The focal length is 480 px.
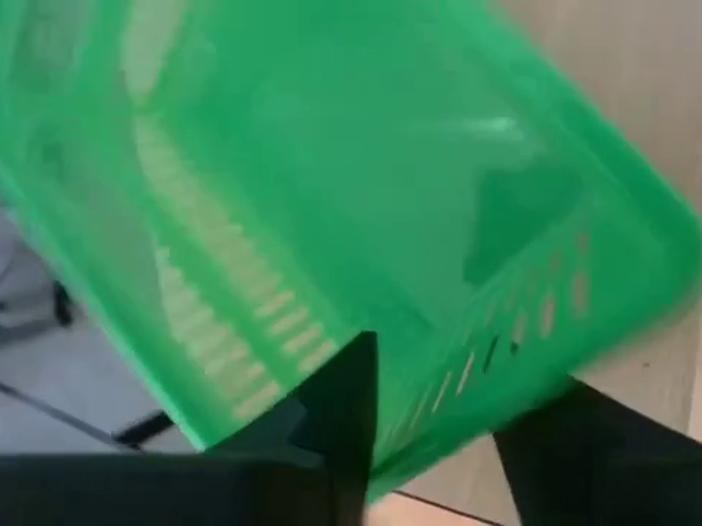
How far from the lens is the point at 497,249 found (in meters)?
0.12

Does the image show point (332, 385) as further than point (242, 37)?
No

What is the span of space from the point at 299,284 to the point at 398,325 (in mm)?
35

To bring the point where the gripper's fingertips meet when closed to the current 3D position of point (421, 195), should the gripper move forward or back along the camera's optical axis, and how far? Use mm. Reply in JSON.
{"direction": "forward", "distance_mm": 25}

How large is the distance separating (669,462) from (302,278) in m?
0.12

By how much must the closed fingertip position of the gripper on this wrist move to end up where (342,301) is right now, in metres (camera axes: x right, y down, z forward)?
(-0.023, -0.008, 0.040)

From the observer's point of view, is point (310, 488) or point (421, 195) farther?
point (421, 195)

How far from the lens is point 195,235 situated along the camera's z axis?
0.16 meters

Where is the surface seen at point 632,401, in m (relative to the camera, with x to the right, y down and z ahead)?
(0.071, 0.035, 0.112)

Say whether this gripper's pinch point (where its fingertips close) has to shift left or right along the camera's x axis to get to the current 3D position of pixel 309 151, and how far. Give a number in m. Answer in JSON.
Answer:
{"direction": "left", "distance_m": 0.033}

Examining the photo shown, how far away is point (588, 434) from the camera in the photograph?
0.06m

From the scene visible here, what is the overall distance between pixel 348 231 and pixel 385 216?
0.043ft

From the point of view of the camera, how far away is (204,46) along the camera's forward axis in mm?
165

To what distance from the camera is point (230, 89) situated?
0.16 meters

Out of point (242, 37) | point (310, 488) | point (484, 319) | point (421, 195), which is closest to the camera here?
point (310, 488)

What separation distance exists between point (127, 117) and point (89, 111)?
0.01 metres

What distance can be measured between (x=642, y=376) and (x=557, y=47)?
8.3 centimetres

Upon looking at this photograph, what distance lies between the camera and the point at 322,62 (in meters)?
0.14

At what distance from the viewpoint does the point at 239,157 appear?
16.5 cm

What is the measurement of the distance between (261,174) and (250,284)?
3.7 centimetres

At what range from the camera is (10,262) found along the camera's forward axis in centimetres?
220.4

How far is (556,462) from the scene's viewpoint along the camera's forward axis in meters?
0.07

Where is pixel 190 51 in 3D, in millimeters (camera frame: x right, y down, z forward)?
(-54, -72, 168)

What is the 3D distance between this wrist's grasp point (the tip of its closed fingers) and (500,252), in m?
0.03

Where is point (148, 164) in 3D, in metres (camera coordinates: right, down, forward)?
(-0.071, -0.035, 0.174)

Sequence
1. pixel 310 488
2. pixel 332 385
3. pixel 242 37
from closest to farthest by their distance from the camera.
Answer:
pixel 310 488
pixel 332 385
pixel 242 37
